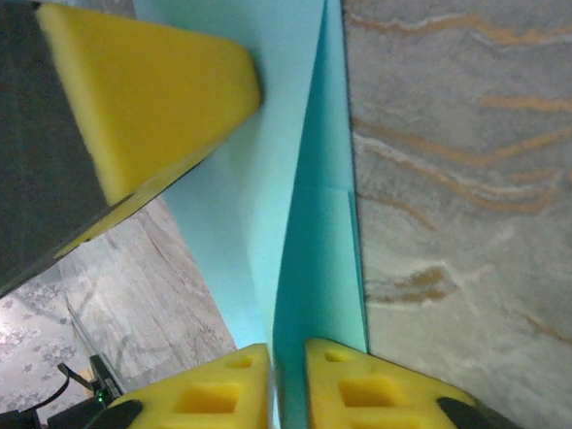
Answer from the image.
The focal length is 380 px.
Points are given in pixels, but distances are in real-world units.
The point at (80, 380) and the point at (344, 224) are 52.7 cm apart.
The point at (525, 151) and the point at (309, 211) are 4.3 cm apart.
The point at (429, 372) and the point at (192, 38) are 7.9 cm apart.
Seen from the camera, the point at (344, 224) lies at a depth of 7.6 cm.
